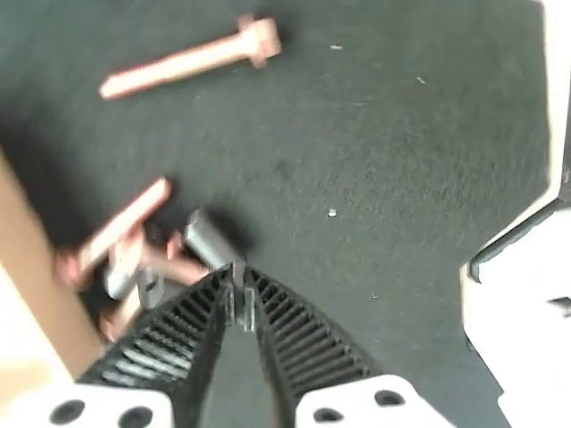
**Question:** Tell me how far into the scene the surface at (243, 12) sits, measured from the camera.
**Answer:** The camera is 17.7 cm from the surface at (243, 12).

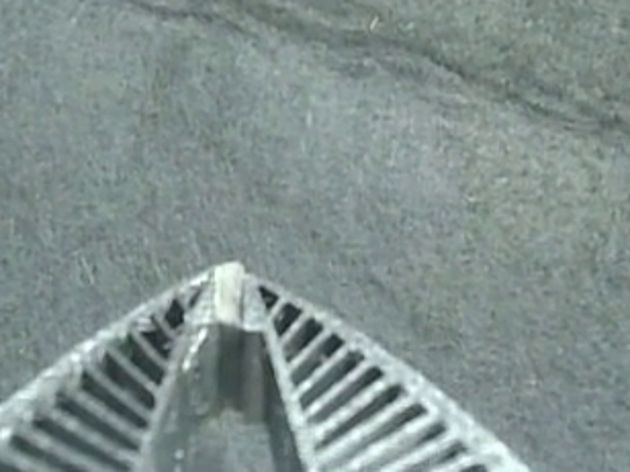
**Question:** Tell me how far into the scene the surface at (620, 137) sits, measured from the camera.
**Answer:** The camera is 20.7 cm from the surface at (620, 137).

